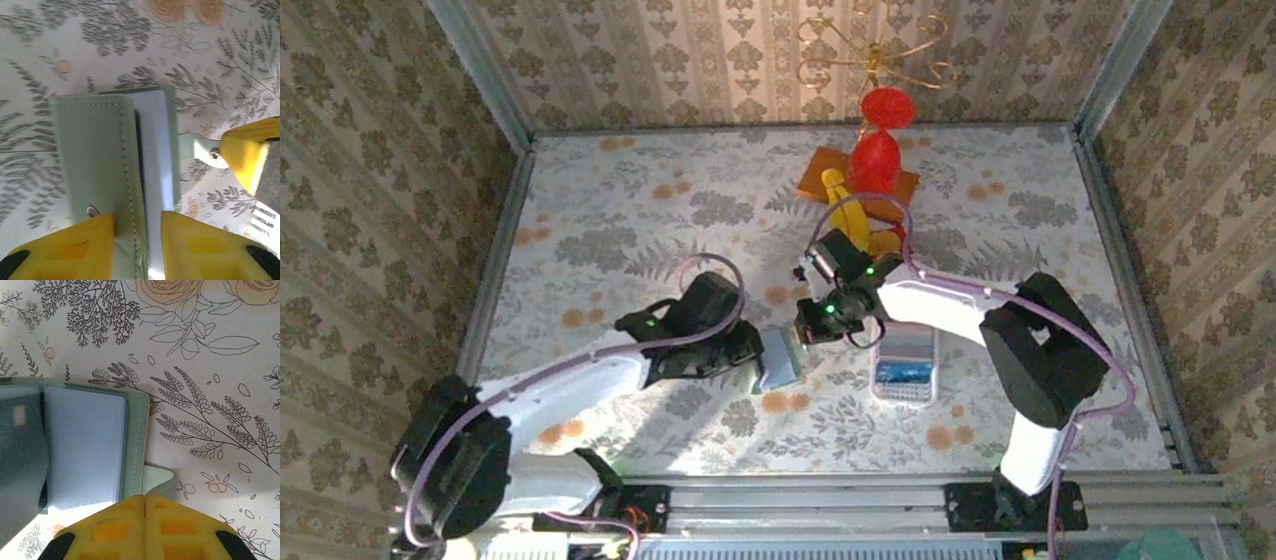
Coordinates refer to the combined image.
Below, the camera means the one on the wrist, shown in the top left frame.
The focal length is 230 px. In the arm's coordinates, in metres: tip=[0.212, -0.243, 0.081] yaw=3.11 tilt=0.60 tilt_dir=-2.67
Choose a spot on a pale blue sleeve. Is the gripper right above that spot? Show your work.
Pale blue sleeve: pixel (156, 145)
Going straight down, the gripper lands at: (137, 223)
Error right in the picture ≈ 0.045 m
Error up in the picture ≈ 0.019 m
Picture right, in the arm's axes = (cos(yaw), sin(yaw)) = (cos(3.11), sin(3.11)) = (-1.000, 0.032)
Picture up, in the arm's axes = (-sin(yaw), cos(yaw)) = (-0.032, -1.000)
Move = error right × picture right + error up × picture up = 0.045 × (-1.000, 0.032) + 0.019 × (-0.032, -1.000) = (-0.046, -0.018) m
Goal = tip + move = (0.212, -0.243) + (-0.046, -0.018) = (0.166, -0.261) m
Length of the move = √((-0.046)² + (-0.018)²) = 0.049 m
Lined up (within 0.02 m)? 0.049 ≥ 0.02, so no
